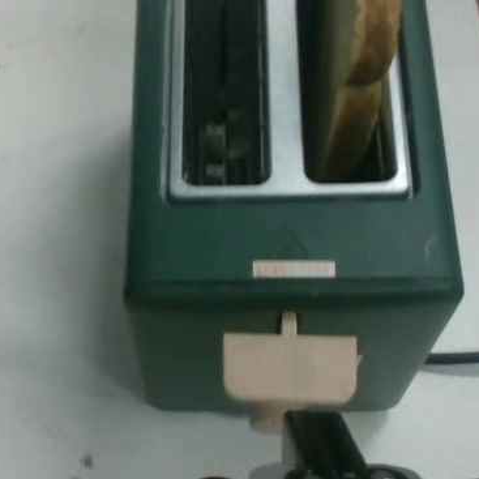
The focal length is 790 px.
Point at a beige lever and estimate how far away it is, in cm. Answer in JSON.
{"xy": [290, 367], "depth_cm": 29.6}
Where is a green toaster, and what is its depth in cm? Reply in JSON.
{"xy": [287, 240], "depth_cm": 29.2}
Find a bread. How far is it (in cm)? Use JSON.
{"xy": [359, 78], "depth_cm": 28.8}
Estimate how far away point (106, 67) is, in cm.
54.2
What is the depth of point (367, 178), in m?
0.322
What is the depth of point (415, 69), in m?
0.319
